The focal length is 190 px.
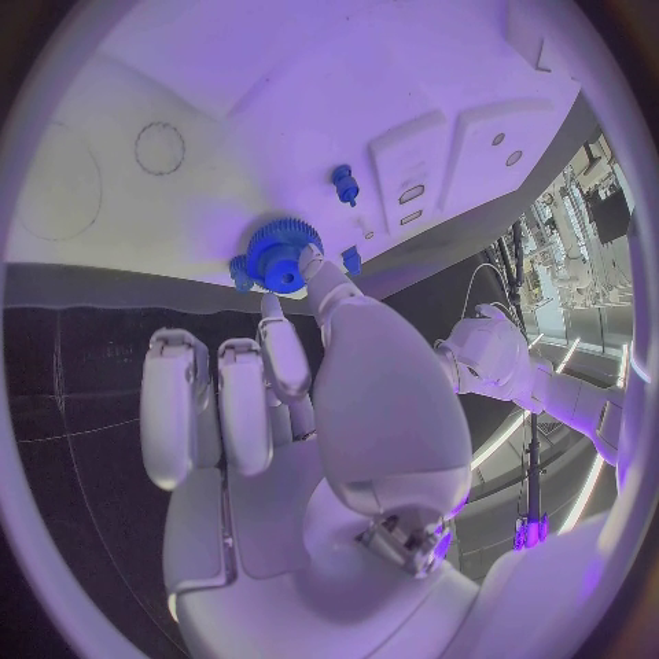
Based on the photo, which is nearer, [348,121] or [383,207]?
[348,121]

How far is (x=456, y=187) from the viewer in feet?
0.433

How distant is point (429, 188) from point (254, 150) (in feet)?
0.472

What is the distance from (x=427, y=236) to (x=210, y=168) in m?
0.277

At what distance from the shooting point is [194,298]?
0.570 ft

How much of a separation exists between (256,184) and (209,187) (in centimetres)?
2.6

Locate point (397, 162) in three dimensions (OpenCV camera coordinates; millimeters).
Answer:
(49, -88, 98)

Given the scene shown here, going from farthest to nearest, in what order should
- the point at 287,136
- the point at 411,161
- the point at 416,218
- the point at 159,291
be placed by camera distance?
the point at 416,218 > the point at 159,291 > the point at 411,161 > the point at 287,136

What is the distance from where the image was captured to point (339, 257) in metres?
0.219

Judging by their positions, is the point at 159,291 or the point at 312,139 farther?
the point at 159,291

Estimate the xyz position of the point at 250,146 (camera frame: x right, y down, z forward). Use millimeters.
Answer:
(-34, -70, 68)

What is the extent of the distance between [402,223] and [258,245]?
0.146 metres

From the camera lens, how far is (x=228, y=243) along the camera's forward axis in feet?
0.405

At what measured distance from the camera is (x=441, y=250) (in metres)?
0.323

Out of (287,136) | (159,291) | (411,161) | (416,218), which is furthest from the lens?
(416,218)

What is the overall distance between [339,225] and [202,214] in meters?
0.115

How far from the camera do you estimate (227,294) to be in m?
0.200

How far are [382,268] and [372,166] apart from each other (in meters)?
0.230

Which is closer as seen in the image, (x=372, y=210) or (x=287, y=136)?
(x=287, y=136)

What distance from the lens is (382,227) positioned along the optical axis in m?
0.182

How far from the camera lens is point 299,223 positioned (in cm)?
12.7

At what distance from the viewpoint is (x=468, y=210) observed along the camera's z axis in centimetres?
18.6

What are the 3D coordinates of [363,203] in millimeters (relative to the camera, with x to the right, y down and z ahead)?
(34, -84, 139)
